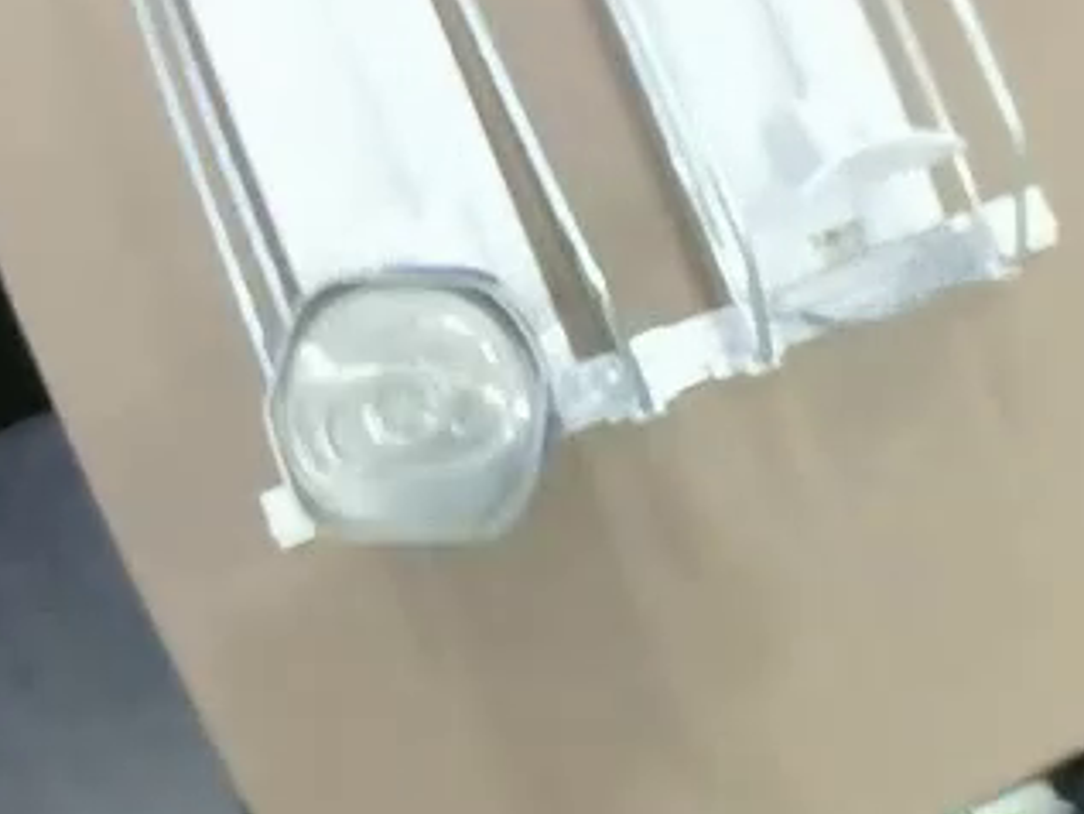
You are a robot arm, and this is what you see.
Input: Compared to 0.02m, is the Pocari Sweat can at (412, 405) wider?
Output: Yes.
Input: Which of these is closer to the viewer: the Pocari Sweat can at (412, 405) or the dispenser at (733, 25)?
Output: The Pocari Sweat can.
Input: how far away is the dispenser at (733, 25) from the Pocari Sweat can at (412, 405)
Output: 7.3in.
